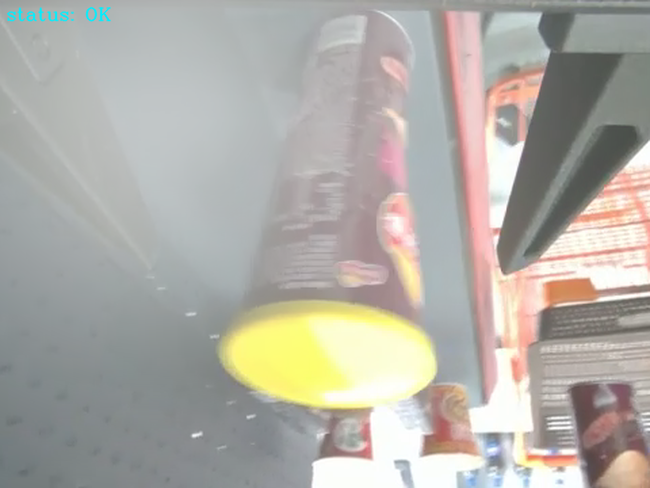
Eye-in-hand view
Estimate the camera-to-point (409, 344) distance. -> 5.3 in
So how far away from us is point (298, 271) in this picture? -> 5.4 in
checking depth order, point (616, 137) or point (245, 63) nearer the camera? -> Point (616, 137)
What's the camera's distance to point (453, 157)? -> 13.0 in
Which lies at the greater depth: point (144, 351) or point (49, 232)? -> Point (144, 351)
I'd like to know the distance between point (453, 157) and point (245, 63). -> 6.4 in
